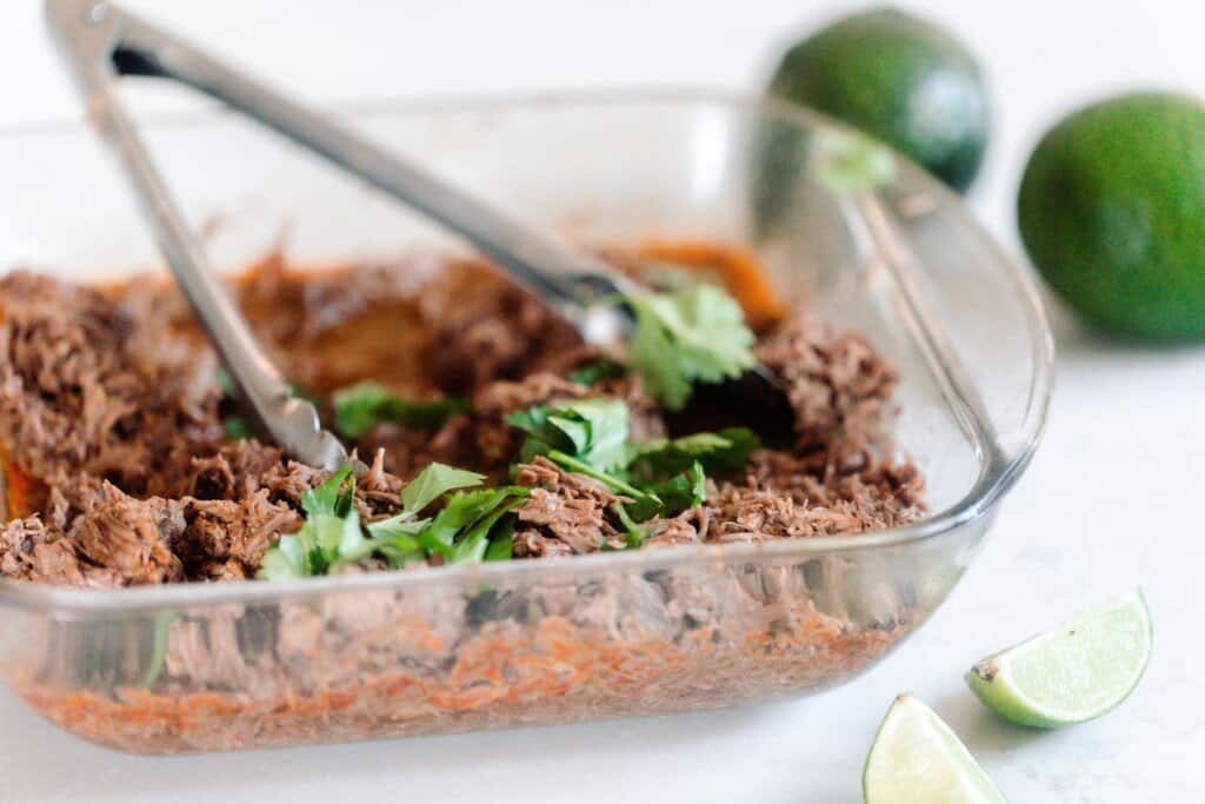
Q1. What is the depth value of point column 1186, row 453? Answer in inches.
A1. Point column 1186, row 453 sits about 24.8 in away.

Q2. Depth check: which is nearer the camera, the lime slice at pixel column 1070, row 666 or point column 593, row 343?
A2. The lime slice at pixel column 1070, row 666, it seems.

Q3. the depth at point column 613, row 434? Answer in inches.
A3. Point column 613, row 434 sits about 21.4 in away.

Q4. what depth is point column 15, row 439 at
Answer in inches.
A4. 22.1 in, roughly.

Q5. Taking depth into account, what's the distance between point column 613, row 434 and the lime slice at pixel column 1070, row 666? Answer in inches.
A5. I get 5.0 in.

